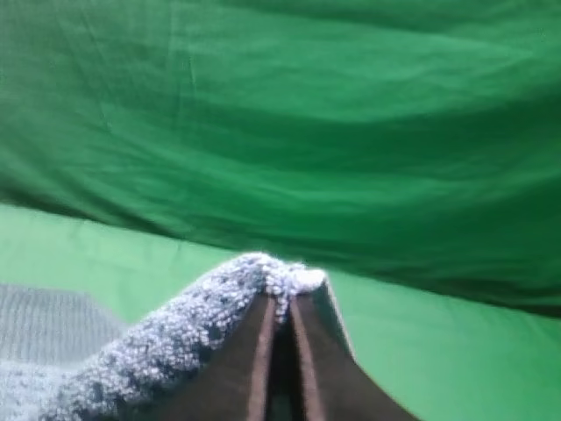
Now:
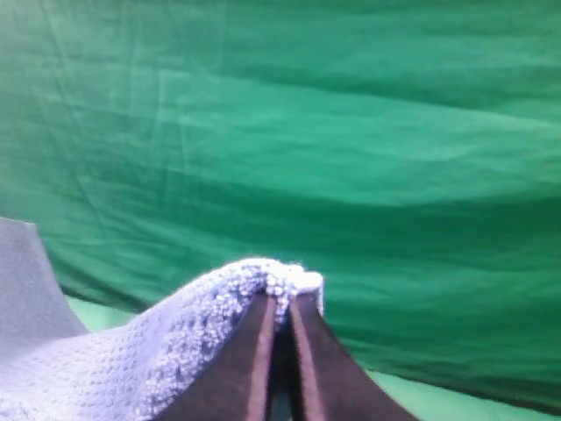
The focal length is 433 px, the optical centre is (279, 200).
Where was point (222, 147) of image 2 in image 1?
[225, 73]
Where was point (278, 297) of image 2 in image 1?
moved
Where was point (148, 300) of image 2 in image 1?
[161, 223]
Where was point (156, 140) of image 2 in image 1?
[169, 68]
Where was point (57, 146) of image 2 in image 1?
[83, 77]
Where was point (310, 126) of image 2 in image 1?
[299, 51]
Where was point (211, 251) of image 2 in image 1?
[217, 174]
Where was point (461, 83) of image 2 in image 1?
[421, 9]
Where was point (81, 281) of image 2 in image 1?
[102, 207]
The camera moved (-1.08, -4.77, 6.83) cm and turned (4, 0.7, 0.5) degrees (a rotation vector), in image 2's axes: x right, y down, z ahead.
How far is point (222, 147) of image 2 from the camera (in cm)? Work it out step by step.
In image 1: (225, 73)
Lens distortion: small
Corrected for the turn = (225, 73) rotated by (-4, -0.7, -0.5) degrees = (220, 106)
Parallax in y = 106 − 147 = -41 px
Pixels from centre = 106 − 200 = -94 px
Depth = (focal length × move down − pixels from centre × move ahead) / parallax = (433 × (-4.77) − (-94) × 6.83) / (-41) = (-2065.41 − (-642.02)) / (-41) = -1423.39 / (-41) = 34.7 cm
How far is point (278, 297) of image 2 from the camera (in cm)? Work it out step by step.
In image 1: it moved, so can't triangulate
Depth by eye ≈ 11.1 cm
